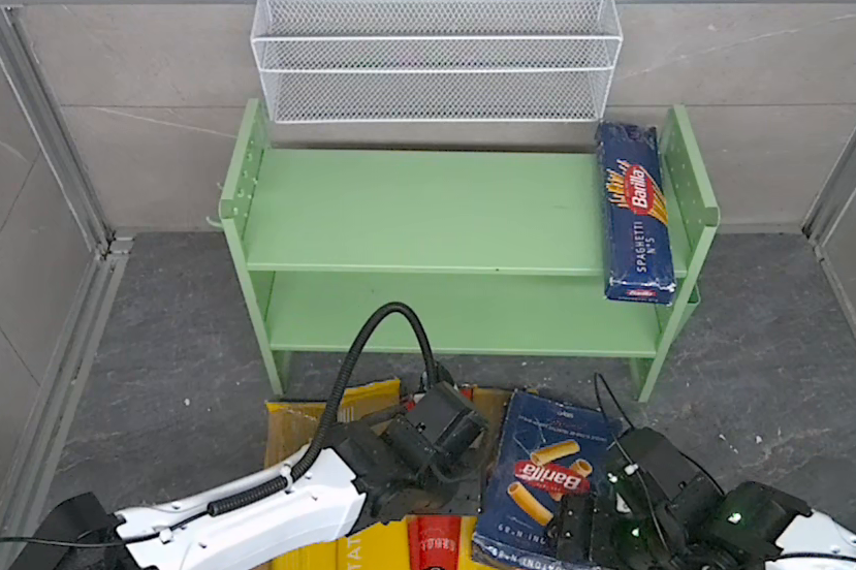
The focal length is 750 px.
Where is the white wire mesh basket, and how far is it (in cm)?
(312, 66), 95.2 cm
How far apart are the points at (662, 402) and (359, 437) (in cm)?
55.5
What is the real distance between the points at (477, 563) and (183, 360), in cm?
50.8
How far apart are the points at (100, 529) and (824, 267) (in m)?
1.186
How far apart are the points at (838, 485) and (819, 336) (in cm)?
24.6
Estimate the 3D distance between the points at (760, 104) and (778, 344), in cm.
34.7
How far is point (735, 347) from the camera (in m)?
1.089
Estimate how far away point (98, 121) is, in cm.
110.6
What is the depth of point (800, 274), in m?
1.184
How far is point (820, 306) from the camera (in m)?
1.142
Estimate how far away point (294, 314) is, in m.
0.973
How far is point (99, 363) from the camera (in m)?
1.072
